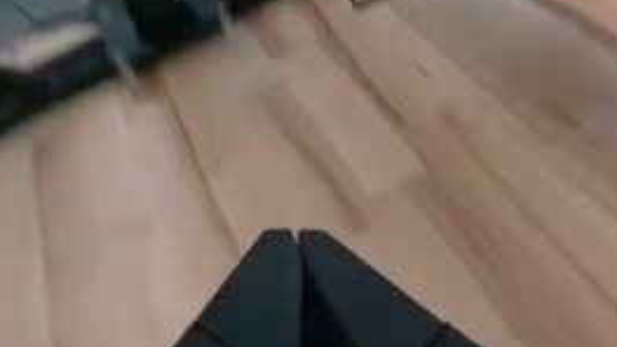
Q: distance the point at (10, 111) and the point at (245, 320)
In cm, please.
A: 70 centimeters
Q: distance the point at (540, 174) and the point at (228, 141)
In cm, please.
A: 24 centimeters
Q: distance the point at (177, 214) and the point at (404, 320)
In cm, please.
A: 49 centimeters
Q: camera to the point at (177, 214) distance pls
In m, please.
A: 0.55 meters
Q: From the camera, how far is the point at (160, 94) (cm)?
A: 68 centimeters
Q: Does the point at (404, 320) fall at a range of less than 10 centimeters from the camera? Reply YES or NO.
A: YES
